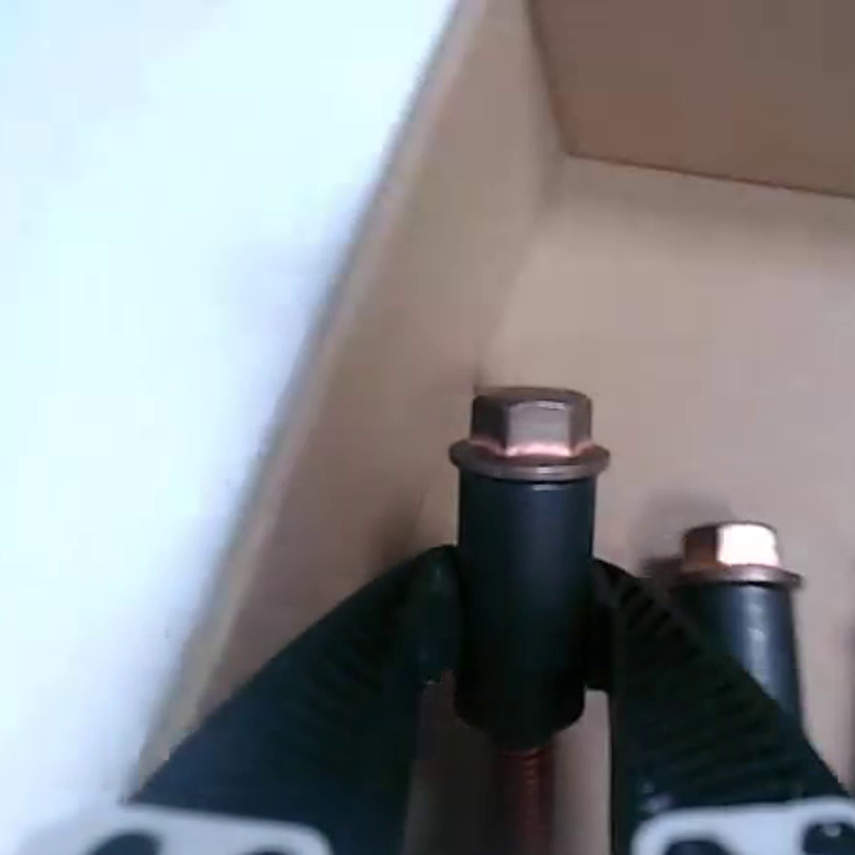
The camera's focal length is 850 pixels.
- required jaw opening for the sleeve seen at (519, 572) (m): 0.019
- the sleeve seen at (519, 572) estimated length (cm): 5.1
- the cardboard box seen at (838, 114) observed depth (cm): 14.9
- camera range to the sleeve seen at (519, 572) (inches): 4.7
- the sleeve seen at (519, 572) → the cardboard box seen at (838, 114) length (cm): 9.8
